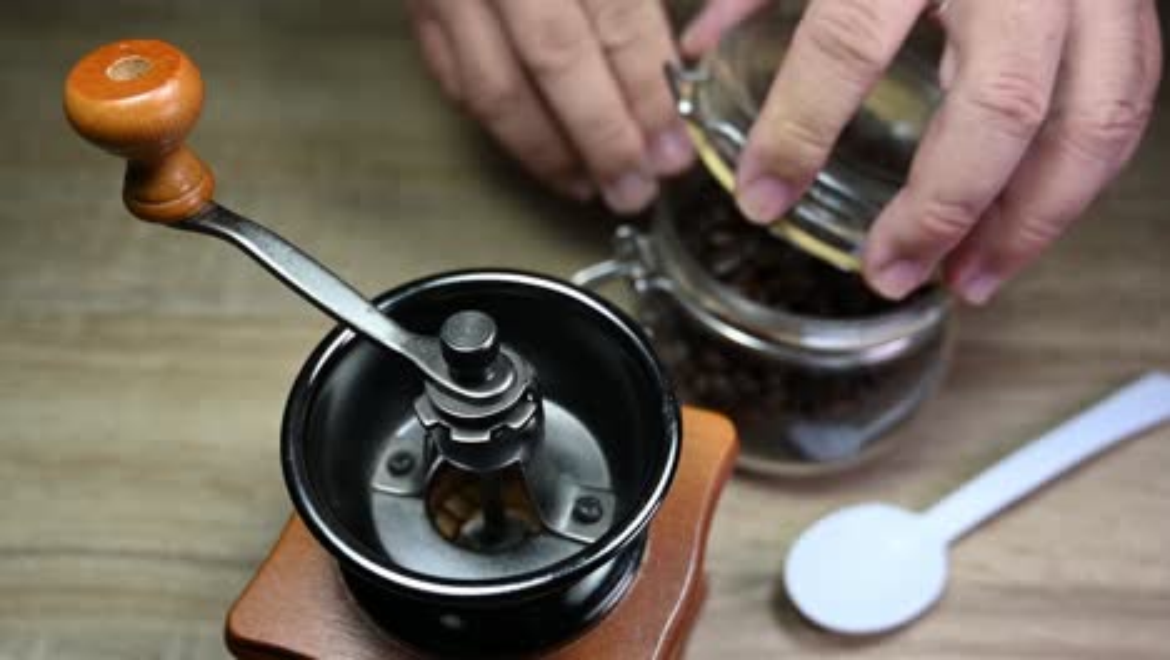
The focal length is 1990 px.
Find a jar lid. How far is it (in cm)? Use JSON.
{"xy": [853, 156], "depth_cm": 57.0}
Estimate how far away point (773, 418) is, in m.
0.593
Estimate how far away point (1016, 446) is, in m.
0.609
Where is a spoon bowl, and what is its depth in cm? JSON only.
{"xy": [866, 568], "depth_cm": 57.3}
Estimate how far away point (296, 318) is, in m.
0.628
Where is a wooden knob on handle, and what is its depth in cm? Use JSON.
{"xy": [143, 123], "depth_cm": 43.0}
